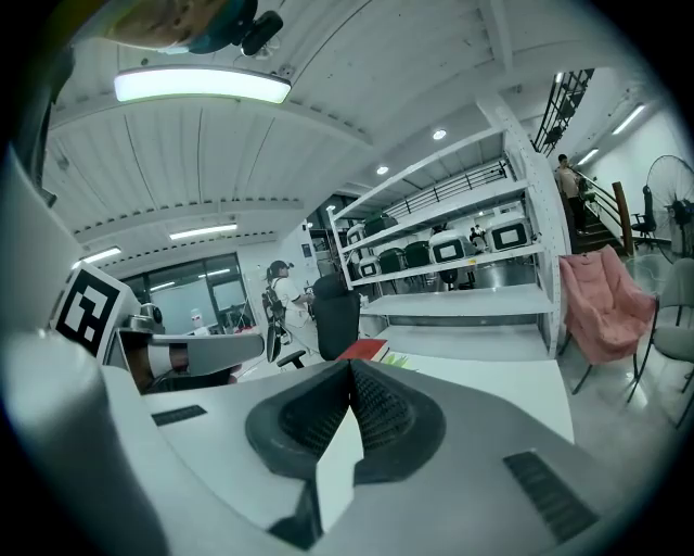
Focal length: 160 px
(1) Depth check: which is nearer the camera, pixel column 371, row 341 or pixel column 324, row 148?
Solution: pixel column 371, row 341
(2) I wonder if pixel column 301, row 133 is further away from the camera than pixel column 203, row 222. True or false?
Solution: False
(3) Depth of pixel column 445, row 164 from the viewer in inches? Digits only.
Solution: 45.1
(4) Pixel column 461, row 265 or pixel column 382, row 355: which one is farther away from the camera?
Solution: pixel column 461, row 265
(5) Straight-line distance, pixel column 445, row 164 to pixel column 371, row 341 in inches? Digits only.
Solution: 61.1
